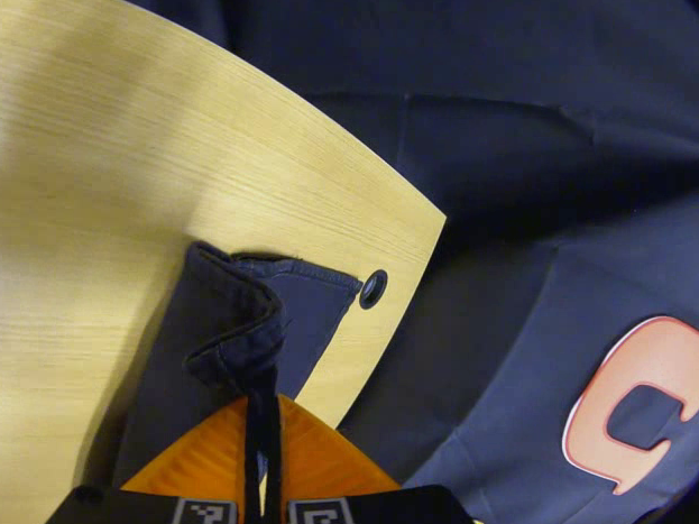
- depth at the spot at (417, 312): 569 mm.
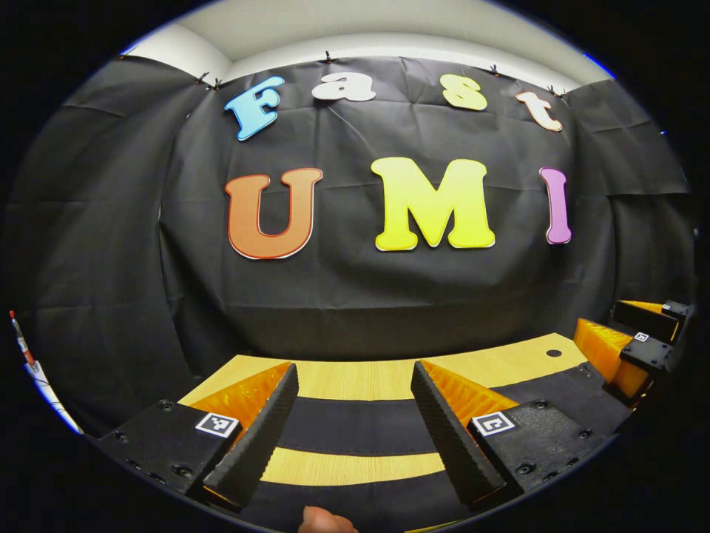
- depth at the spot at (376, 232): 643 mm.
